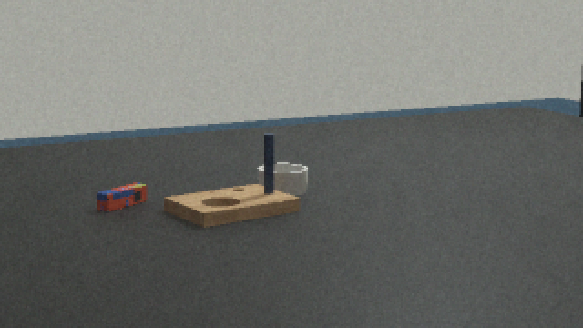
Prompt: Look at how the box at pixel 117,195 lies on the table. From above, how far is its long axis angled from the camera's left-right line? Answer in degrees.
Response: 56

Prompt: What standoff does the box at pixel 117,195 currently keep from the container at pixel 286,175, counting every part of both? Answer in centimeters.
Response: 11

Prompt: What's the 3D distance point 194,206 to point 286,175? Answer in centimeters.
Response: 12

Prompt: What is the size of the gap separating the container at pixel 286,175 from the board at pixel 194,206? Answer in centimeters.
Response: 1

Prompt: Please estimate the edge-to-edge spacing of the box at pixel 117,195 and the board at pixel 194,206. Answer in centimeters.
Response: 4

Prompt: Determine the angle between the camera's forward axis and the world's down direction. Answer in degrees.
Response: 79

